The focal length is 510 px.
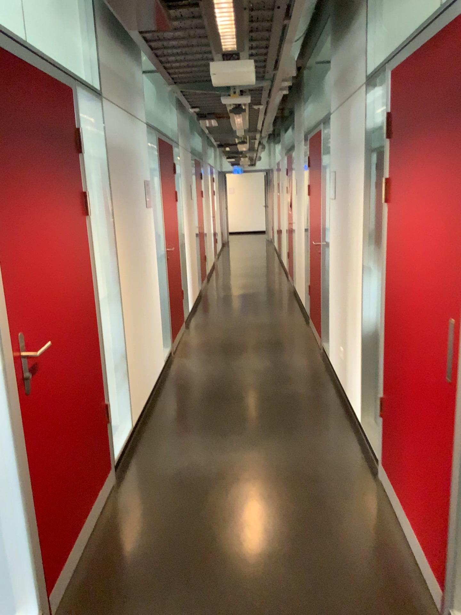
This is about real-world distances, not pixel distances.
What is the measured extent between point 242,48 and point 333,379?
2.76 metres

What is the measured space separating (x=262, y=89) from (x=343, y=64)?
673 mm

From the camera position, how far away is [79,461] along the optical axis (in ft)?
7.80

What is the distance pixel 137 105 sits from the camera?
3.77 m

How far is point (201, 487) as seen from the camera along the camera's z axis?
281 cm

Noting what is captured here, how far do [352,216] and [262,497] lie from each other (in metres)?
1.81

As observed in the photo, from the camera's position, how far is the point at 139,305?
361cm

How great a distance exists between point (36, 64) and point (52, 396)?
4.28 ft

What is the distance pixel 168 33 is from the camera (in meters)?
2.53

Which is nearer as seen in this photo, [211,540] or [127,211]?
[211,540]

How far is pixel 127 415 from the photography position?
11.0ft

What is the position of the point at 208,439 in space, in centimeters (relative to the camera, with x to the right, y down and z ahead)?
(-14, 92, 337)

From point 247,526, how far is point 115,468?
921 millimetres

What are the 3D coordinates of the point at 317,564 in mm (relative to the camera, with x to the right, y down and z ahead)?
(380, 1145, 2211)

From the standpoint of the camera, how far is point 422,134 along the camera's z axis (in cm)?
193

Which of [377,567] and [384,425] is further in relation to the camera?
[384,425]

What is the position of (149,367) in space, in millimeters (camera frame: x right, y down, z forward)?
(-641, 531, 4047)

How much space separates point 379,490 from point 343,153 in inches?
82.8

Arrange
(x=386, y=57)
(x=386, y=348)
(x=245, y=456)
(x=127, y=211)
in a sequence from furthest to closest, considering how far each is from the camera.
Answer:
(x=127, y=211) → (x=245, y=456) → (x=386, y=348) → (x=386, y=57)

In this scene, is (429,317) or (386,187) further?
(386,187)

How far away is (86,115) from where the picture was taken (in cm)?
278

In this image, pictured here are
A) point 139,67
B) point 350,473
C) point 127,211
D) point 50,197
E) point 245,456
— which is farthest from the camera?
point 139,67

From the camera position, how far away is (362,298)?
10.3ft
